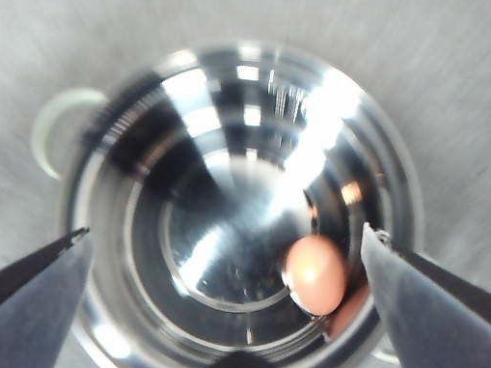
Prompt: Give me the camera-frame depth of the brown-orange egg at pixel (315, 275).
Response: Around 0.311 metres.

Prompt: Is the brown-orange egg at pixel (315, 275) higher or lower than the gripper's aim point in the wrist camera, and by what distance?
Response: 0.120 metres down.

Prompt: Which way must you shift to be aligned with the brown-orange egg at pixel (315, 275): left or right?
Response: Right.

